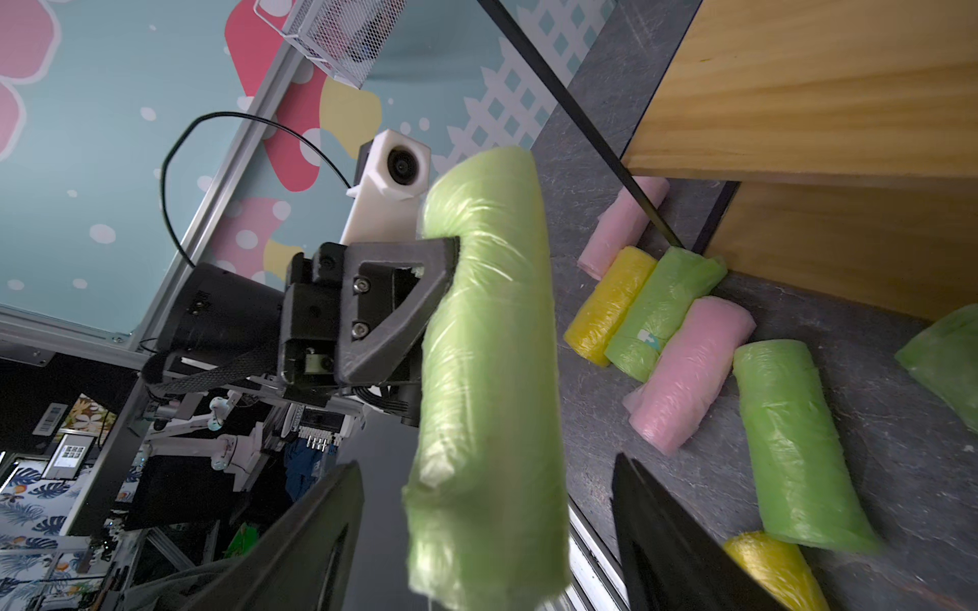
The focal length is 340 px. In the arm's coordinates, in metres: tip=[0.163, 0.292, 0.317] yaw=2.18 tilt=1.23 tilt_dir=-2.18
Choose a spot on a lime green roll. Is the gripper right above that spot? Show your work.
Lime green roll: pixel (487, 369)
Spot straight below the gripper: (483, 490)
Offset right in the image: about 0.012 m
Offset up in the image: about 0.026 m
Image right, in the arm's axes = (cos(yaw), sin(yaw)) = (cos(2.18), sin(2.18)) = (-0.572, 0.820)
Image up, in the arm's axes = (-sin(yaw), cos(yaw)) = (-0.820, -0.572)
Move = offset right * image right + offset up * image up = 0.012 * (-0.572, 0.820) + 0.026 * (-0.820, -0.572) = (-0.028, -0.005) m
Goal = tip + move = (0.163, 0.292) + (-0.028, -0.005) = (0.135, 0.287) m
Distance to move = sqrt((-0.028)^2 + (-0.005)^2) = 0.028 m
Lined up (within 0.02 m)? 0.028 >= 0.02, so no
